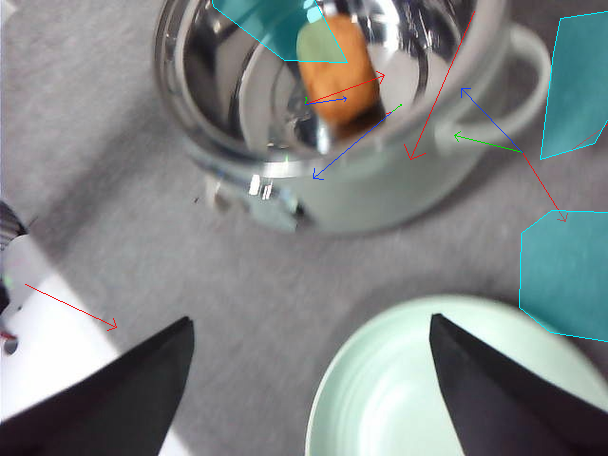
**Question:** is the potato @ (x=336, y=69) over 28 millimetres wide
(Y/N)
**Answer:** Y

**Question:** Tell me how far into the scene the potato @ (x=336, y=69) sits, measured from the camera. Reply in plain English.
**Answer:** I'd say 300 millimetres.

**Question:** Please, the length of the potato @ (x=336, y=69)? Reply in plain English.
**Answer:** I'd put the potato @ (x=336, y=69) at 77 millimetres.

